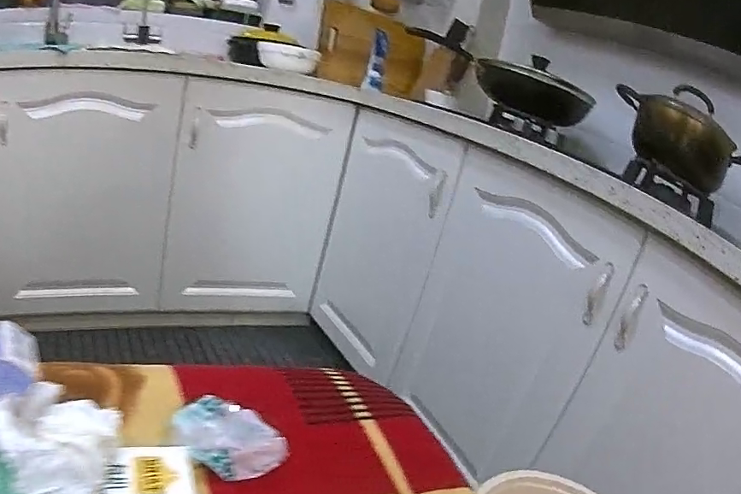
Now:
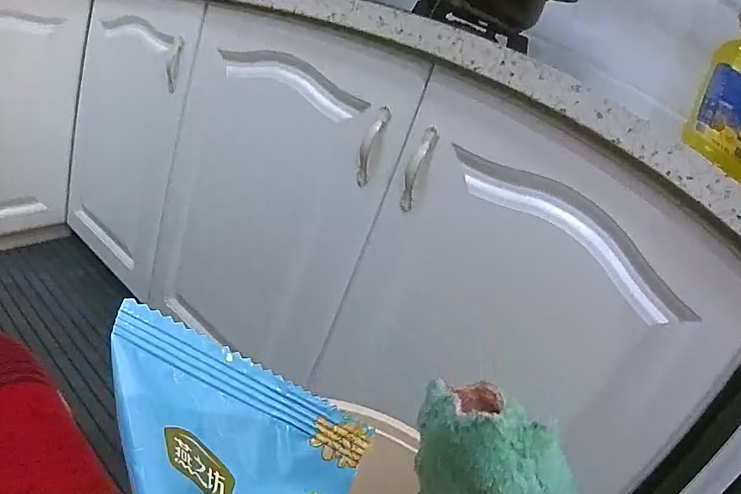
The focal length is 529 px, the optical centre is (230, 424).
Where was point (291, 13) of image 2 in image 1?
[542, 170]
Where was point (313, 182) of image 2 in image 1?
[547, 316]
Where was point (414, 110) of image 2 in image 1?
[631, 268]
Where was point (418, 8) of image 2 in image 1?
[631, 168]
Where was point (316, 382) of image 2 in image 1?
hidden
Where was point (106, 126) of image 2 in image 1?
[362, 234]
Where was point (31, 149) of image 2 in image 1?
[289, 240]
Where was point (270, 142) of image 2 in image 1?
[515, 277]
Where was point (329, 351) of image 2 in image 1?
[540, 459]
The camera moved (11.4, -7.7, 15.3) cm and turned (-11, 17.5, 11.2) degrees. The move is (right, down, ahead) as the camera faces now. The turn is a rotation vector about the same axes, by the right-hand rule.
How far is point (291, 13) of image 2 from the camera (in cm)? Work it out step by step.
Match in image 1: (542, 170)
Lens distortion: too large to triangulate
Estimated depth ≈ 55.7 cm
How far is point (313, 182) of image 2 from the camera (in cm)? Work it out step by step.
Match in image 1: (547, 316)
Lens distortion: too large to triangulate
Estimated depth ≈ 65.5 cm
